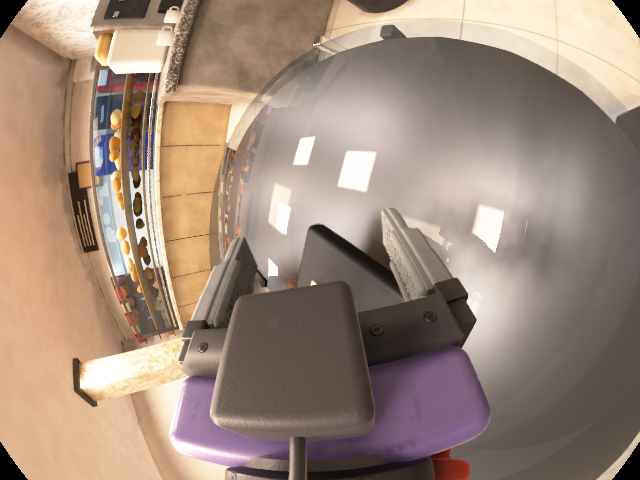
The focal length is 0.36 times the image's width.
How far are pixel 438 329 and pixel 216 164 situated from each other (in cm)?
310.6

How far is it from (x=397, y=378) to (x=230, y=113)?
121.36 inches

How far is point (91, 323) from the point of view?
3241 millimetres

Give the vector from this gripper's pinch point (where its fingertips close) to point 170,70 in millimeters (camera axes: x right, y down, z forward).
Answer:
(-720, -820, 557)

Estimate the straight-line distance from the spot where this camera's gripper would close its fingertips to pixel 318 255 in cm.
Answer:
14.9

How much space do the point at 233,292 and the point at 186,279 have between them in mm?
3676

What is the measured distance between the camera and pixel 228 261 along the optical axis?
0.427ft

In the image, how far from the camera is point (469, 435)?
0.104 feet

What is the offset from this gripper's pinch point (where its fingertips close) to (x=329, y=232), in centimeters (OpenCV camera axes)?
(1.6, -1.0, 14.5)

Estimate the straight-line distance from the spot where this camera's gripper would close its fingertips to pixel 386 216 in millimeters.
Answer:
51

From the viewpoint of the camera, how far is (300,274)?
0.345 metres

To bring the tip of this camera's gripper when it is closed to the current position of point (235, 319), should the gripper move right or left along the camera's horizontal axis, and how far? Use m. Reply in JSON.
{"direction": "left", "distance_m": 0.017}

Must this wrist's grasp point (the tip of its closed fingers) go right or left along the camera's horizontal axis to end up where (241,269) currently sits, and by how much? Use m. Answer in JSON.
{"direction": "left", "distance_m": 0.046}

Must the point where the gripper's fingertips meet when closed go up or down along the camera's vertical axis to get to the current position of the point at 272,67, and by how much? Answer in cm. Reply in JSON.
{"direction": "up", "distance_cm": 104.3}

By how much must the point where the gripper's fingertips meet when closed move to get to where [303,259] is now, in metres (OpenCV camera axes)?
(-0.021, 0.029, 0.174)

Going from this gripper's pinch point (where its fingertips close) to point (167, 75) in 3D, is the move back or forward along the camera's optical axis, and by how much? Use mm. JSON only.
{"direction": "forward", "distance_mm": 565}

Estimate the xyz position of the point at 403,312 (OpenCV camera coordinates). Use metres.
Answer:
(0.027, 0.023, 0.068)

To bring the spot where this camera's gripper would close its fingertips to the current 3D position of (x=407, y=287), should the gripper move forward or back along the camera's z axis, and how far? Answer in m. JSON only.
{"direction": "back", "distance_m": 0.043}

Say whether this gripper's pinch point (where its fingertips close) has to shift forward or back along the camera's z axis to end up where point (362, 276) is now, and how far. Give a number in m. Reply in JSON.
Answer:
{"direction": "forward", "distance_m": 0.095}

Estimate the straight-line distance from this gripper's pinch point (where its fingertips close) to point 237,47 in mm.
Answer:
1368
